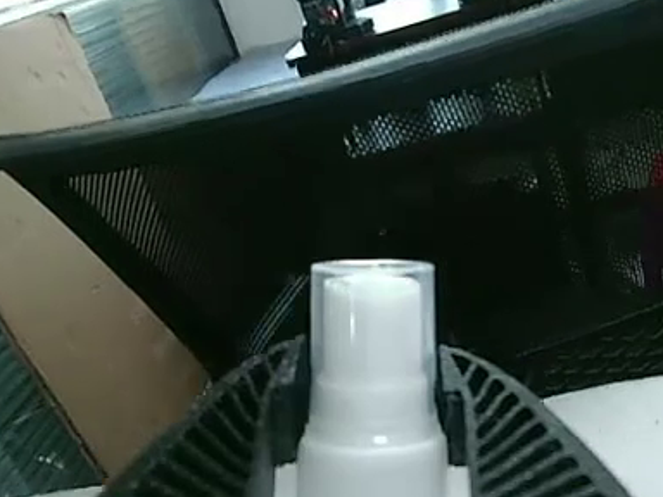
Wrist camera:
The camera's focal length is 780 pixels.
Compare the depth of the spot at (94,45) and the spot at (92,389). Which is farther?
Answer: spot at (94,45)
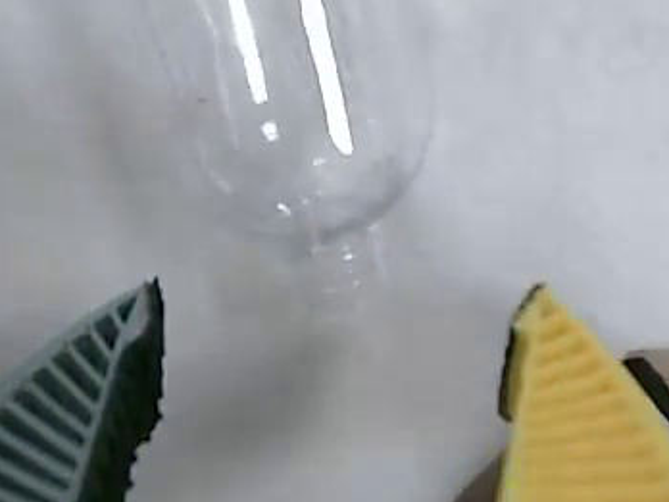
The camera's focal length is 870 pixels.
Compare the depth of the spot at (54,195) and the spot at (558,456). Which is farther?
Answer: spot at (54,195)
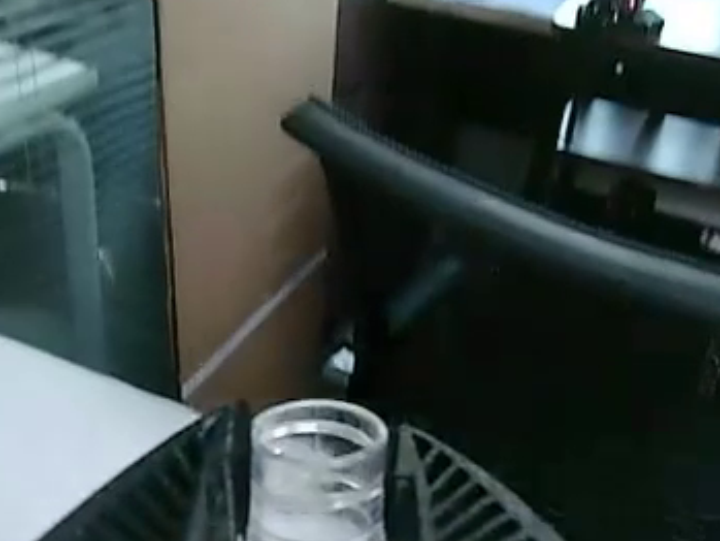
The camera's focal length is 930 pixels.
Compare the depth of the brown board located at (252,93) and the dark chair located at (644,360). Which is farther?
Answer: brown board
